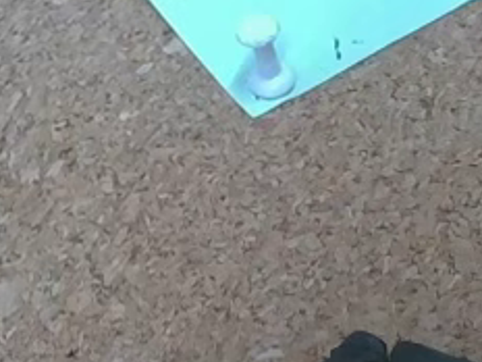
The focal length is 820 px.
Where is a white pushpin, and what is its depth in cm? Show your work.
Position in the image: (269, 78)
Edge pixels: (257, 14), (275, 97)
Size in pixels = √((275 - 257)² + (97 - 14)²) = 85 px
Real size ≈ 1.3 cm
Distance = focal length · real size / size in pixels = 820 · 1.3 / 85 = 12.5 cm
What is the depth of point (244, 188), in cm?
12.4
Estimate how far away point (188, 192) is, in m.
0.124
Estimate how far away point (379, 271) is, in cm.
11.5
